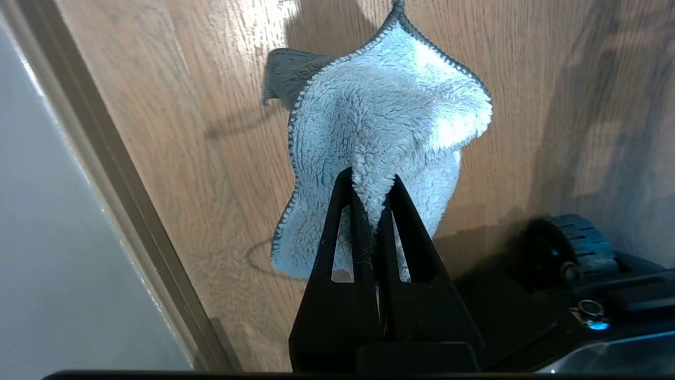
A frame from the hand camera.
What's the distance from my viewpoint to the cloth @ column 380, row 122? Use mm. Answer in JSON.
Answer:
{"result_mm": 126}
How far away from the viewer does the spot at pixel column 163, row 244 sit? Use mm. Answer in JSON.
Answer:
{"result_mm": 530}
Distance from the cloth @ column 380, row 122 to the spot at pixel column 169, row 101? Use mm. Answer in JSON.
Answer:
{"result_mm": 414}
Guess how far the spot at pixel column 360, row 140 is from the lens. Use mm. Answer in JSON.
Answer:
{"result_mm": 123}
